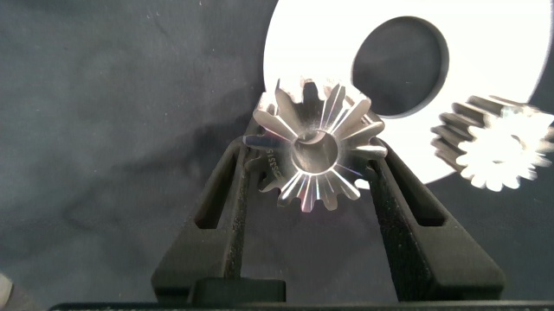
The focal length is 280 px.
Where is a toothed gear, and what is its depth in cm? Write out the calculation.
Position in the image: (318, 143)
Edges: (247, 145), (383, 145)
Span in pixels = 383 − 247 = 136 px
Real span ≈ 4.9 cm
Depth = focal length × real span / span in pixels = 280 × 4.9 / 136 = 10.1 cm
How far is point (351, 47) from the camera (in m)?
0.138
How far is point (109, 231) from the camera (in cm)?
19.2
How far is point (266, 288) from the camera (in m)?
0.059
